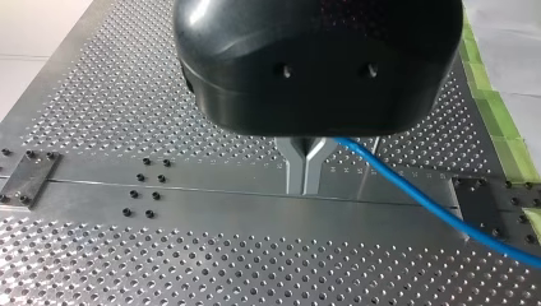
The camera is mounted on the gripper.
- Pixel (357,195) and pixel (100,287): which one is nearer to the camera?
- Pixel (100,287), it seems.
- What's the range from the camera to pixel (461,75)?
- I'd say 730 mm.
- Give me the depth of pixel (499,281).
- Maybe 466 mm.
